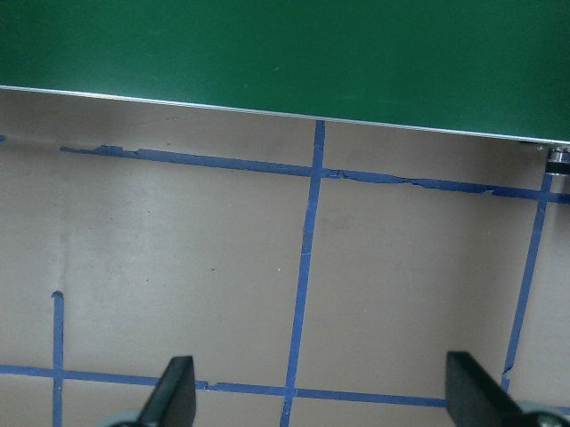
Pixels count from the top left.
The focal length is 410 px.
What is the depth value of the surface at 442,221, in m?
0.425 m

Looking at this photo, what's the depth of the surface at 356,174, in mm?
414 mm

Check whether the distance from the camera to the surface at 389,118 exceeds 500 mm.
no

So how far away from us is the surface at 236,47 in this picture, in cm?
32.5 cm

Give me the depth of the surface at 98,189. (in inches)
16.1 in

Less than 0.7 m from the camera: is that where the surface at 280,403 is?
yes

